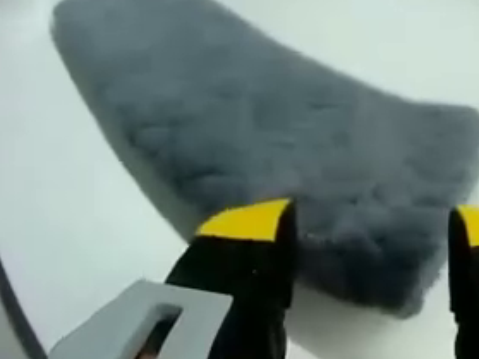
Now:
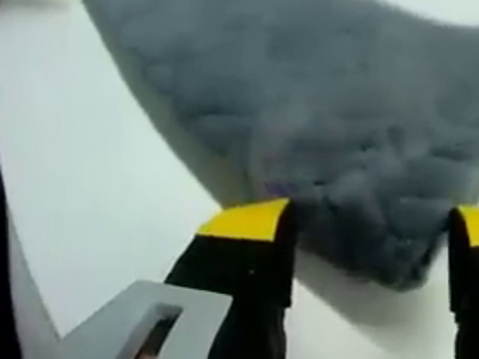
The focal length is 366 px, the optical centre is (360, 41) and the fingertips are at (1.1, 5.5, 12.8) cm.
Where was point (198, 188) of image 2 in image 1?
[176, 238]
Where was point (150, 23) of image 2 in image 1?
[132, 82]
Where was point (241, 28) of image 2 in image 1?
[221, 92]
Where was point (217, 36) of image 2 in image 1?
[198, 98]
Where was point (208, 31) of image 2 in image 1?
[189, 92]
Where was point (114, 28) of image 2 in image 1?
[92, 79]
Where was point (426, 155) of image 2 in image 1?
[409, 205]
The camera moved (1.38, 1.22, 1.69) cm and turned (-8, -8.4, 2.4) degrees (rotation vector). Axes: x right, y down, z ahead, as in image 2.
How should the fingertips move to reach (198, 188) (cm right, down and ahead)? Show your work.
In image 1: (176, 238)
Lens distortion: too large to triangulate
Estimated depth ~ 14.2 cm
Right of the camera ~ -7.2 cm
Down from the camera ~ 6.5 cm
Offset = (right, down, depth) - fingertips = (-7.2, 6.5, 14.2) - (1.1, 5.5, 12.8) = (-8.3, 1.0, 1.4) cm
Between the fingers? no
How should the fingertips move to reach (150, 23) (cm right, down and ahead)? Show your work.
In image 1: (132, 82)
Lens distortion: too large to triangulate
Estimated depth ~ 19.9 cm
Right of the camera ~ -13.0 cm
Down from the camera ~ -1.2 cm
Offset = (right, down, depth) - fingertips = (-13.0, -1.2, 19.9) - (1.1, 5.5, 12.8) = (-14.1, -6.7, 7.1) cm
Between the fingers? no
